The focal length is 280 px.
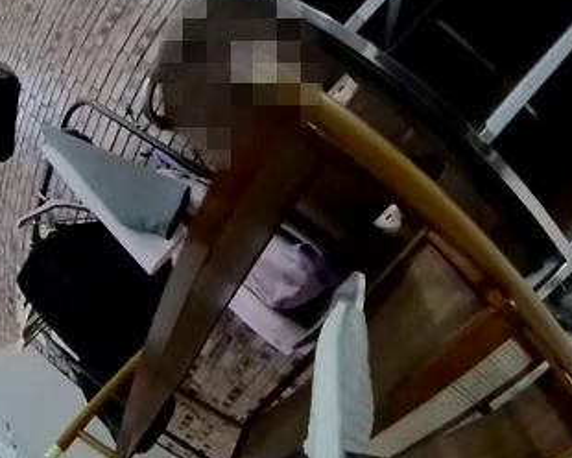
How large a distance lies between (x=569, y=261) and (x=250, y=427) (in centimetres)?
81.2

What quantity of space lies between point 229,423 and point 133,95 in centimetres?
118.1

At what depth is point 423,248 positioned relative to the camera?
0.415 m

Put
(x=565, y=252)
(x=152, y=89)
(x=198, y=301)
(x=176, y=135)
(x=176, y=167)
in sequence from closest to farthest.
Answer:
(x=198, y=301) < (x=565, y=252) < (x=152, y=89) < (x=176, y=167) < (x=176, y=135)

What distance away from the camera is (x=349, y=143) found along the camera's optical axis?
18.3cm

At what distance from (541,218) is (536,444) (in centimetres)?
43.0

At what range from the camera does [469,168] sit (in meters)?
0.441

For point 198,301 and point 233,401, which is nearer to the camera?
point 198,301

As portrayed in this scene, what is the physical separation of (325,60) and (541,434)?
791 mm

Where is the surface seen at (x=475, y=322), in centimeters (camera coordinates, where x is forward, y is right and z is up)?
(18.4, 15.2, -6.8)

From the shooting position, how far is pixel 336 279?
611 millimetres

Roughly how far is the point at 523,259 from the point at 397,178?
495 mm

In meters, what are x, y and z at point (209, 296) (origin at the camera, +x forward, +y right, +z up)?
(0.281, -0.080, -0.066)

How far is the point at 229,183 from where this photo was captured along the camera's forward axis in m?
0.185

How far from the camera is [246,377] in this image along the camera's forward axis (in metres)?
1.133

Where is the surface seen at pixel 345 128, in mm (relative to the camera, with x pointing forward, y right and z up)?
(182, 37, 66)

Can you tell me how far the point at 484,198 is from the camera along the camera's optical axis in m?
0.441

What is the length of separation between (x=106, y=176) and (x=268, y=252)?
0.390 metres

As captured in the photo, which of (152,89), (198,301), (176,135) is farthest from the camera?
(176,135)

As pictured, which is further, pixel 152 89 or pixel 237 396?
pixel 237 396

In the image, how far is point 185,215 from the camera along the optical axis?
1.969 ft

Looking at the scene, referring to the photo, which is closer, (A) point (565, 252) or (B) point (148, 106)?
(A) point (565, 252)

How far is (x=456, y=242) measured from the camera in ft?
0.595
